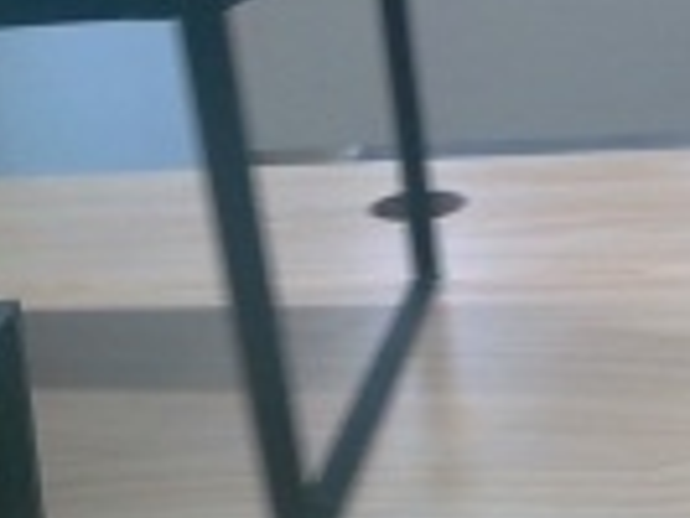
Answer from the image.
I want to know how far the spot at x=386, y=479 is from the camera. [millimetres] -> Approximately 347 mm
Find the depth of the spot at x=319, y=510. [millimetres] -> Approximately 319 mm
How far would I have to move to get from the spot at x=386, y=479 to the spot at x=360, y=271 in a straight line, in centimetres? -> Approximately 18.1 cm
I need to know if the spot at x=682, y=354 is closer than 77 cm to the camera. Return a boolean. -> True
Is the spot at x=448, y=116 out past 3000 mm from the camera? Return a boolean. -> False
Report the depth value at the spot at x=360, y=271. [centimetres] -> Approximately 51.7 cm
